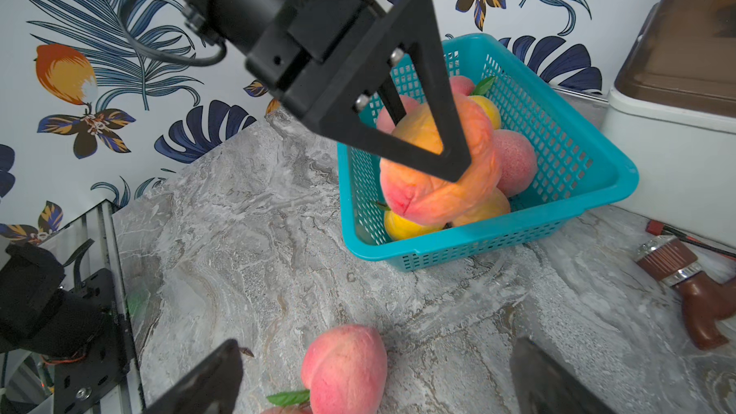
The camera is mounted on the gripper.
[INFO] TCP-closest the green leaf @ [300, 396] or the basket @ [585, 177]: The green leaf
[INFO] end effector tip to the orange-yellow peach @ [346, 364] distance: 6 inches
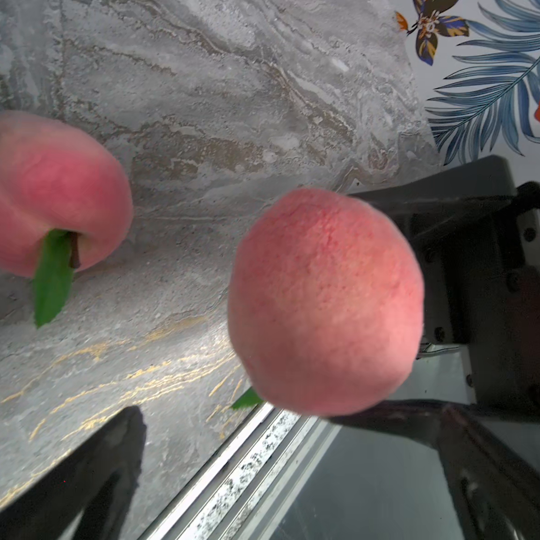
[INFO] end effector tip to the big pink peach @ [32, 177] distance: 6 inches
